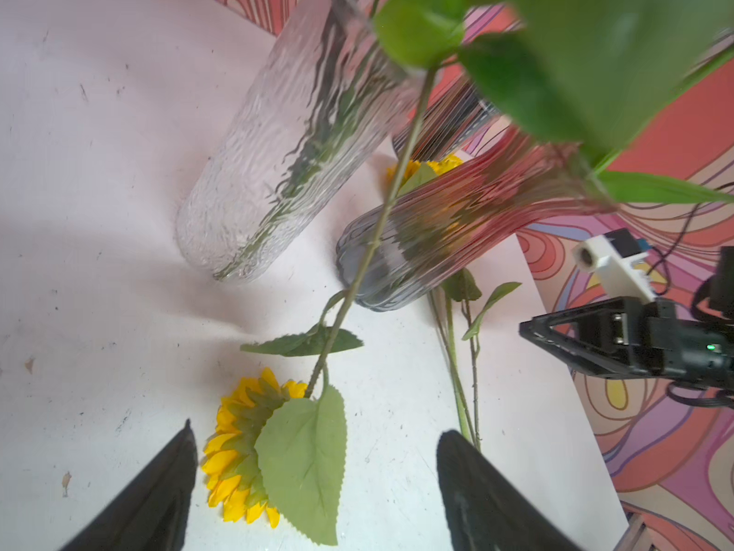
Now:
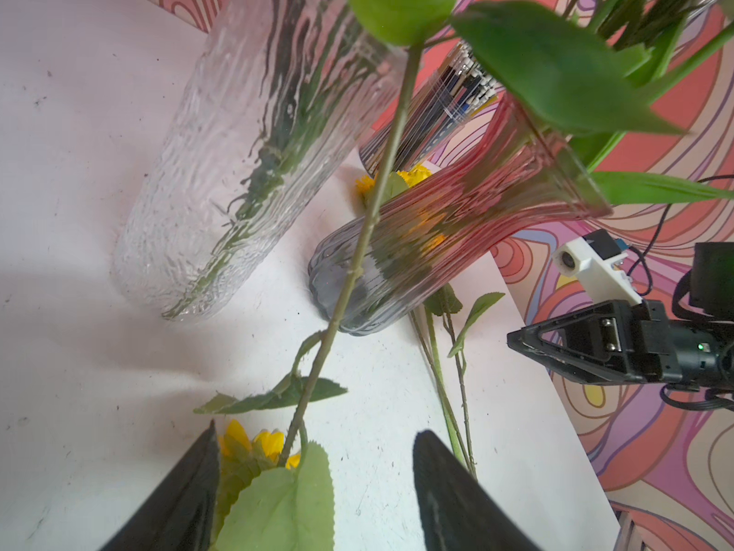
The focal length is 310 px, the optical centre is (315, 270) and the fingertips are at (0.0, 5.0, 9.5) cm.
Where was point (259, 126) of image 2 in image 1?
[307, 125]
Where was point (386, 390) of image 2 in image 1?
[401, 363]
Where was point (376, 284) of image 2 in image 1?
[398, 265]
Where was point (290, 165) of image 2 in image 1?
[328, 156]
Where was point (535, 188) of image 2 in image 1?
[547, 184]
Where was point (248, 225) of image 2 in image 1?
[291, 203]
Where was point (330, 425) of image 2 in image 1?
[347, 385]
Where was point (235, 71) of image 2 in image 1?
[291, 82]
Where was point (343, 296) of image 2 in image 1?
[363, 263]
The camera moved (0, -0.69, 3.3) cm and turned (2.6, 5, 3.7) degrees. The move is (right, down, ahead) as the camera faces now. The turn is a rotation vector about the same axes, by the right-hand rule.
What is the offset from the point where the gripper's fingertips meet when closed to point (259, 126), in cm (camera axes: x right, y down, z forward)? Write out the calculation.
Same point in image 1: (307, 125)
Lens distortion: small, but non-square pixels can throw off triangulation
Depth by eye ~ 11.1 cm
Right of the camera ~ -2.0 cm
Down from the camera ~ -4.8 cm
From the fingertips = (right, down, depth) - fingertips = (-2.0, -4.8, 11.1) - (0.0, 5.0, 9.5) = (-2.0, -9.8, 1.6) cm
If I closed now, would that point be between the fingertips? no
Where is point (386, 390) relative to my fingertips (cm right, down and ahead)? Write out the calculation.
Same point in image 1: (401, 363)
Lens distortion: small
Without the rotation = (401, 363) rotated by (-2.6, -5, -3.7) degrees = (380, 372)
Disparity in y = 372 - 390 = -18 px
Pixels from centre = 372 - 270 = 102 px
Depth = (focal length * move down - pixels from centre * move ahead) / disparity = (310 * (-0.69) - 102 * 3.3) / (-18) = (-213.9 - 336.6) / (-18) = -550.5 / (-18) = 30.6 cm
Right of the camera ~ 7.1 cm
Down from the camera ~ 11.0 cm
From the fingertips = (right, down, depth) - fingertips = (7.1, 11.0, 30.6) - (0.0, 5.0, 9.5) = (7.1, 6.0, 21.1) cm
If I closed now, would that point be between the fingertips? no
